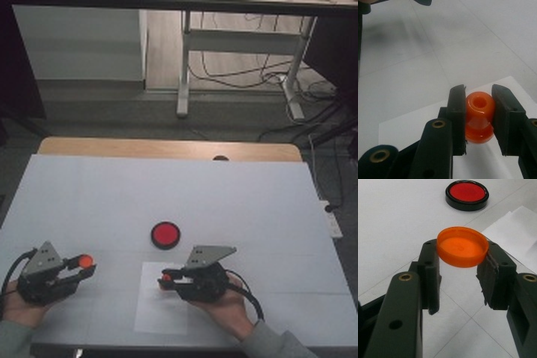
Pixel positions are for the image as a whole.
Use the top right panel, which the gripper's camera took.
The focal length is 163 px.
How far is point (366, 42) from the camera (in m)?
0.273
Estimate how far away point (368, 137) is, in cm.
15.6
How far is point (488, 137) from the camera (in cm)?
8.9
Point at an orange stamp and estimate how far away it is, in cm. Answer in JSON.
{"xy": [479, 116], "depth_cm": 8.0}
